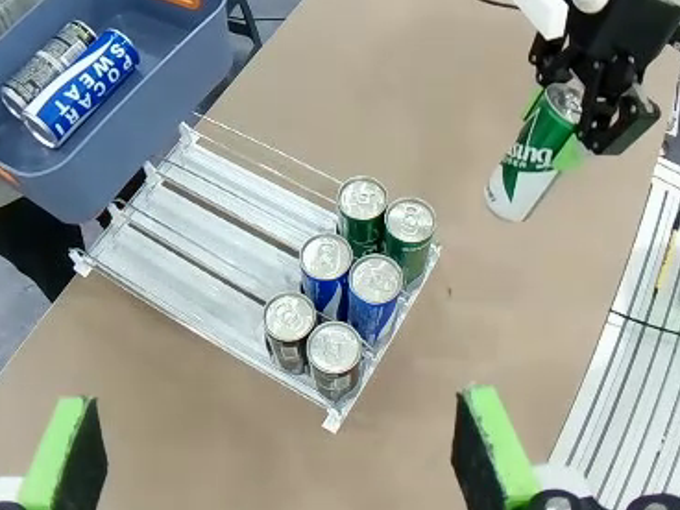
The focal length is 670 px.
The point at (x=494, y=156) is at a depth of 34 in.
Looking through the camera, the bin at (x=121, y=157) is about 24 in away.
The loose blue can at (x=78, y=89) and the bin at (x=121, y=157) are 3 in apart.
